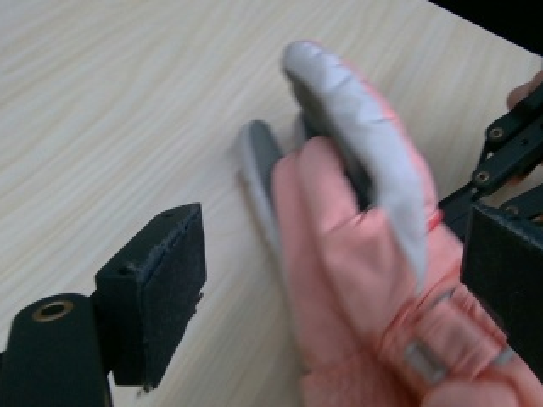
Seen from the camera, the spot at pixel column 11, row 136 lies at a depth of 8.8 inches.
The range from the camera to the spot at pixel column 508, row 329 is 3.0 inches.
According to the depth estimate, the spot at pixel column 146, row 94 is 10.0 inches from the camera.
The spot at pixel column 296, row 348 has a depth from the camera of 7.2 inches.
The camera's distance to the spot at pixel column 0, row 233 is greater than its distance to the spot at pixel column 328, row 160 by 1.1 inches.
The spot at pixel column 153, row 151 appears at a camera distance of 9.1 inches.
